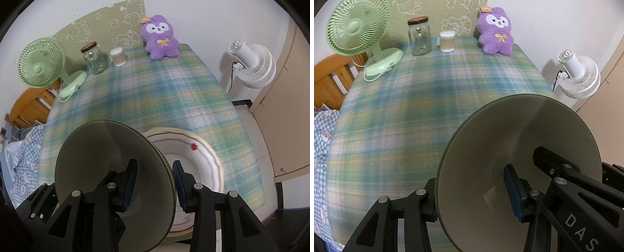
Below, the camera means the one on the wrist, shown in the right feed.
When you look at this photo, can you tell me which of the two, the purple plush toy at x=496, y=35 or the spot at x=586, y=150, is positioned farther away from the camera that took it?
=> purple plush toy at x=496, y=35
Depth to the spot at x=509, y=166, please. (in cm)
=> 10.8
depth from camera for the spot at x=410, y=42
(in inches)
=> 14.5
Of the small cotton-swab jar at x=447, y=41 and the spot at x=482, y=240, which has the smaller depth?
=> spot at x=482, y=240
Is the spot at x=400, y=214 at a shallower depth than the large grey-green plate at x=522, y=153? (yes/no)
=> yes
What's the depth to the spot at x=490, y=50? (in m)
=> 0.425
